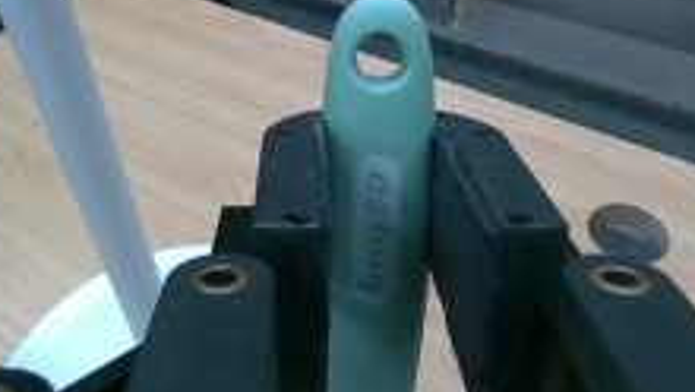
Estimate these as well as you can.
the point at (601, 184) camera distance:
0.48 meters
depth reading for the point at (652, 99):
1.46 meters
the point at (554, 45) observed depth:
1.60 meters
